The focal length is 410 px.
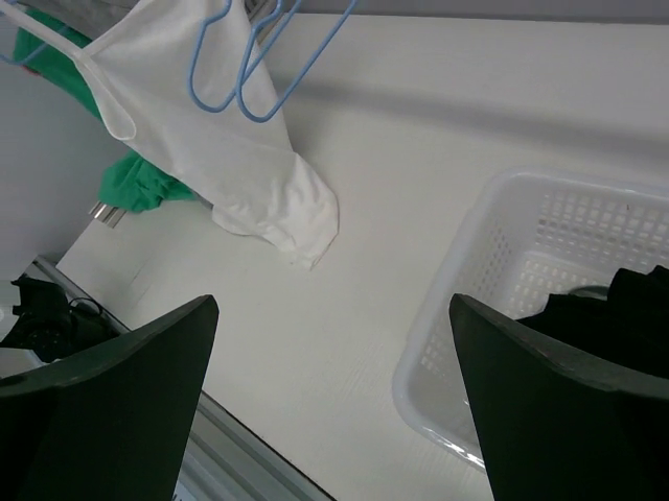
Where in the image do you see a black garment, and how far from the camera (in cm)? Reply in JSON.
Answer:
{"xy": [622, 313], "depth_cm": 29.9}

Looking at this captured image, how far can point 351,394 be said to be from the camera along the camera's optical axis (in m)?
0.454

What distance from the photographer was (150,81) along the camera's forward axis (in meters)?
0.417

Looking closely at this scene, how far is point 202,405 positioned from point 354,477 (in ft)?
0.712

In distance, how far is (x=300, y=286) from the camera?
545 millimetres

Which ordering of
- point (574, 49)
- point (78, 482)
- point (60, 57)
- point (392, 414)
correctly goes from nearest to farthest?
point (78, 482) < point (392, 414) < point (60, 57) < point (574, 49)

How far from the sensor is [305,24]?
84.1 centimetres

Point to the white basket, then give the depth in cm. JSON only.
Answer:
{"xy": [491, 271], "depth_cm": 41.8}

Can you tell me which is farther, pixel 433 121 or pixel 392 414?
pixel 433 121

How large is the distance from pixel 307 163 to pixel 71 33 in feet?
1.049

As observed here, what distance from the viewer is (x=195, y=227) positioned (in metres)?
0.673

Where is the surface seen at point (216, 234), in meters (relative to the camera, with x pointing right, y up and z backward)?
(-0.189, 0.034, -0.648)

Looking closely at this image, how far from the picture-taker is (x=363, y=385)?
454mm

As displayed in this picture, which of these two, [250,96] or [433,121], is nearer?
[250,96]

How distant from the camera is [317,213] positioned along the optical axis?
593 millimetres

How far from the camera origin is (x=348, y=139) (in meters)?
0.641

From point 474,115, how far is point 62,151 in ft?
2.387

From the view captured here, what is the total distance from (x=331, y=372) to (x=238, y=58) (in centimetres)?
38.5

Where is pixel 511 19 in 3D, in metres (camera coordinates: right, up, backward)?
(0.282, 0.380, -0.648)
